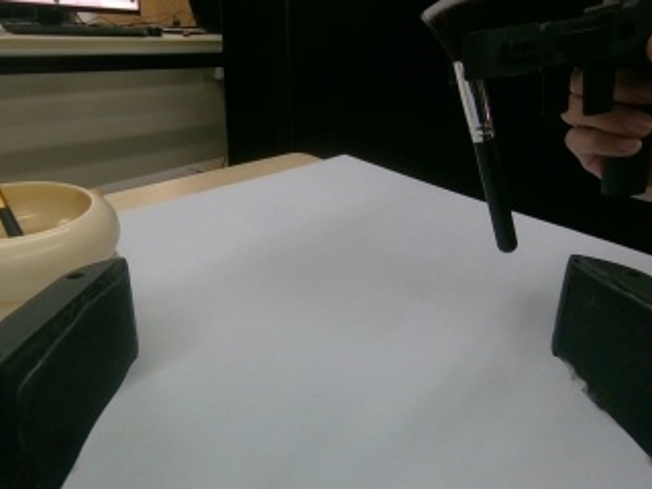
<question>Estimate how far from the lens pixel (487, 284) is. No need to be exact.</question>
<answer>I'd say 41 cm.</answer>
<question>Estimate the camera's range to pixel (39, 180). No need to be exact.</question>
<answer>Approximately 140 cm.</answer>
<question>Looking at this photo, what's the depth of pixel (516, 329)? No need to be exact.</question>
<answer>Depth: 36 cm.</answer>
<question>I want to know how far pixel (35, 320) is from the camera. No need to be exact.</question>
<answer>Maybe 6 cm.</answer>
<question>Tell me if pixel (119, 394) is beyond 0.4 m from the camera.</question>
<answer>no</answer>
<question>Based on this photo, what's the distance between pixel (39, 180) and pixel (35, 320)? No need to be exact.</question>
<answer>Straight line: 164 cm.</answer>
